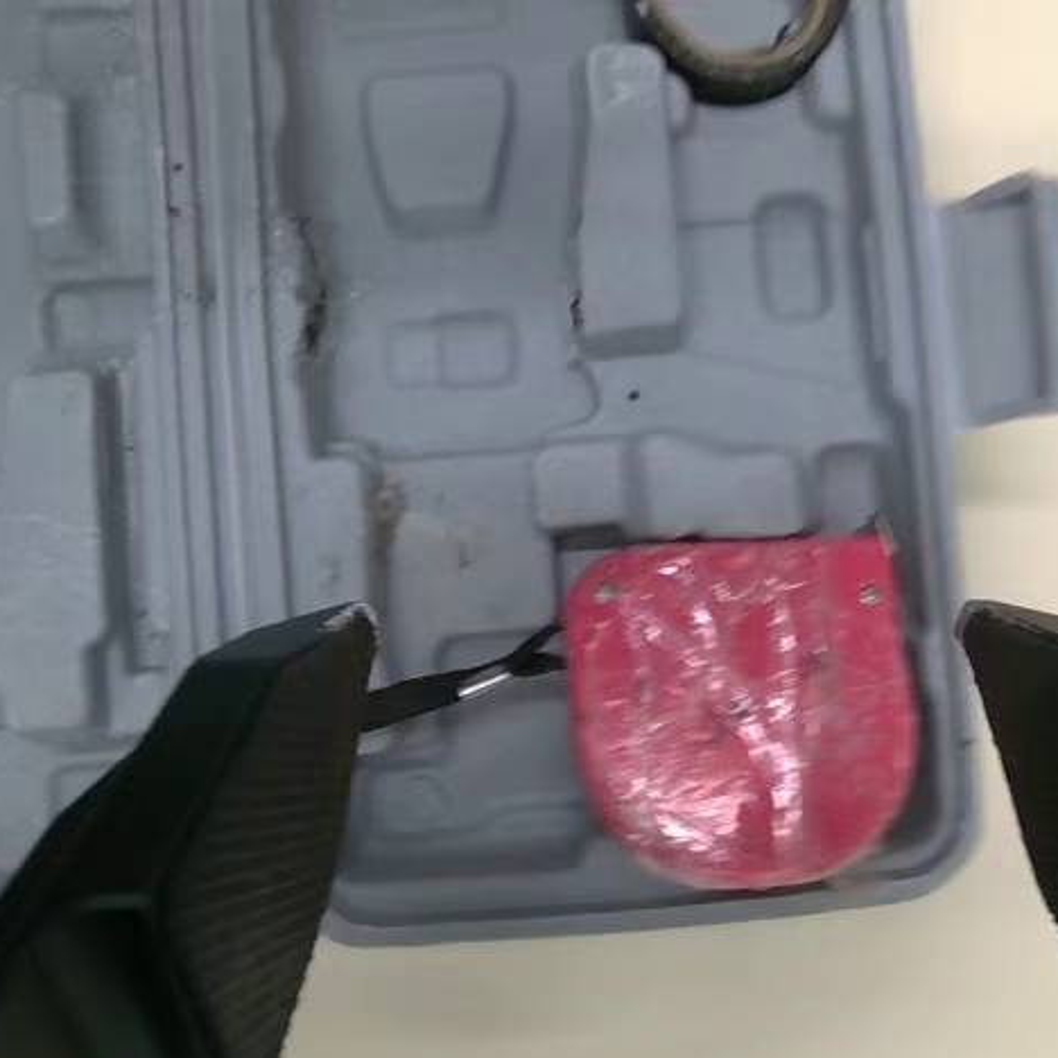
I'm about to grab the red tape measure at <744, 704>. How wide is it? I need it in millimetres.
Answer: about 56mm
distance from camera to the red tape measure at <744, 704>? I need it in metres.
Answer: about 0.142m
